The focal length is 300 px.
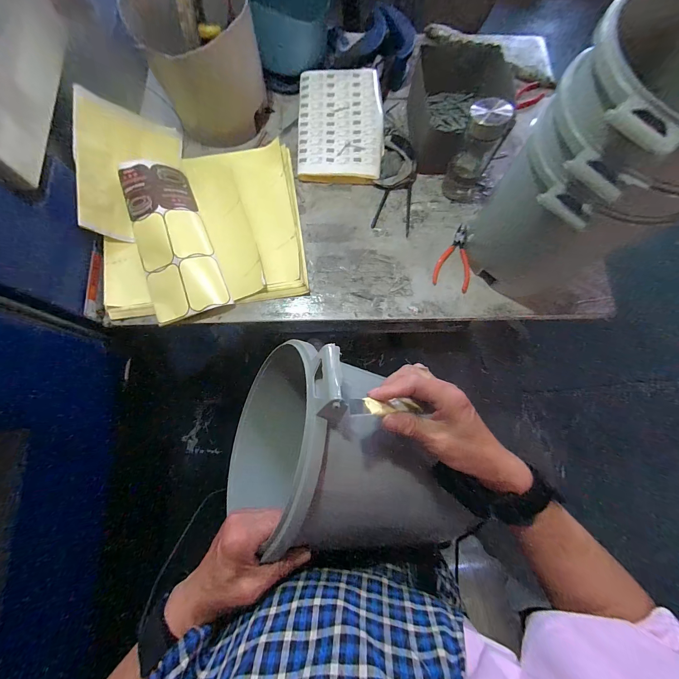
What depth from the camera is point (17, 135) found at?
17.45 inches

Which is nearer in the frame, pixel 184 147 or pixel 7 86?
pixel 7 86

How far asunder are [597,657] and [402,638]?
133mm

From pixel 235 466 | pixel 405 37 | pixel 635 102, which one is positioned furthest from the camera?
pixel 405 37

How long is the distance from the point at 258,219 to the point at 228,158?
16.5cm

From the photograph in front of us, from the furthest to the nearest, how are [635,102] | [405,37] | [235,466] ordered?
[405,37] > [235,466] > [635,102]

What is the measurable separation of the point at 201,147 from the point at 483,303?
2.450 ft

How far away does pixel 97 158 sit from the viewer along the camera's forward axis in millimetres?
583

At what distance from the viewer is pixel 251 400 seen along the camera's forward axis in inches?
17.65

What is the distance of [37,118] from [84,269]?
23.8cm

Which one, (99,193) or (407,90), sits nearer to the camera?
(99,193)

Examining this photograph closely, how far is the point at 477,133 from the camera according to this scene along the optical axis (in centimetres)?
55.0

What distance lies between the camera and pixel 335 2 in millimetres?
1524

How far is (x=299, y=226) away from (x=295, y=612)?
0.612 metres

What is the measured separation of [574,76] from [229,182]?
0.605m

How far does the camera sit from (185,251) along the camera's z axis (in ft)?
1.946

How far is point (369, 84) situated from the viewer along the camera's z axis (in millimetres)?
715

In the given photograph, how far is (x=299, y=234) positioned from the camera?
2.081 feet

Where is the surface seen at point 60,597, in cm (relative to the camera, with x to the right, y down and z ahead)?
(-42.5, 39.1, 46.1)

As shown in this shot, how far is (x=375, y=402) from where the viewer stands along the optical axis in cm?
26.6

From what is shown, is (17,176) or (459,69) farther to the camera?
(459,69)

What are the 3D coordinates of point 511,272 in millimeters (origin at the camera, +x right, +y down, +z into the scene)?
(336, -132, 594)

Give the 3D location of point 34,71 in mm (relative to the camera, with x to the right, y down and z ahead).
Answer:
(-479, -421, 477)
